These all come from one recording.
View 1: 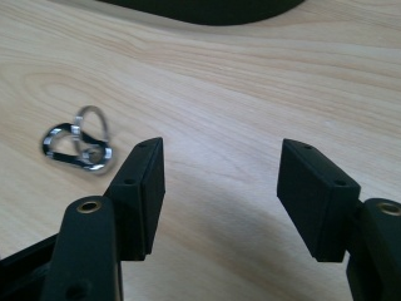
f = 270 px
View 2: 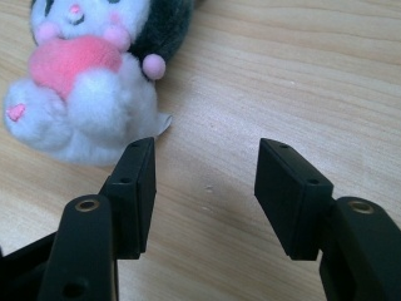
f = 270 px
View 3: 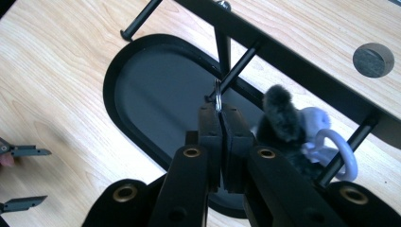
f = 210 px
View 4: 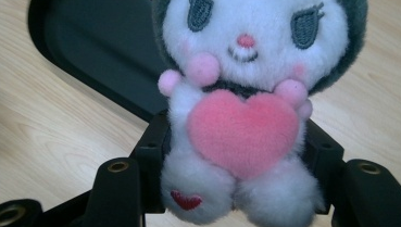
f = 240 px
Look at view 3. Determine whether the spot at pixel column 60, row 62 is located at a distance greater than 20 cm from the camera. yes
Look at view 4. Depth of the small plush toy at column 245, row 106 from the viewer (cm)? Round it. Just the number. 7
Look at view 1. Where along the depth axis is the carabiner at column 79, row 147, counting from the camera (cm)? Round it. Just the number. 15
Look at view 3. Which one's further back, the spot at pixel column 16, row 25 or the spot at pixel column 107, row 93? spot at pixel column 16, row 25
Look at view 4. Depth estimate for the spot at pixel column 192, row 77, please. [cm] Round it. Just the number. 8
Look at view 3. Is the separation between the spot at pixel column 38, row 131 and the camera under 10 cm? no
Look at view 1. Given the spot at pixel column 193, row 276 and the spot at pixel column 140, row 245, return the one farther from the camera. spot at pixel column 193, row 276
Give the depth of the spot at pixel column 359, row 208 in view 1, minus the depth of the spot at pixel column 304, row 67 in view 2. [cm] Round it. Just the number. -8
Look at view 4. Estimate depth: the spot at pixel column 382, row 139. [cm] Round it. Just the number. 28
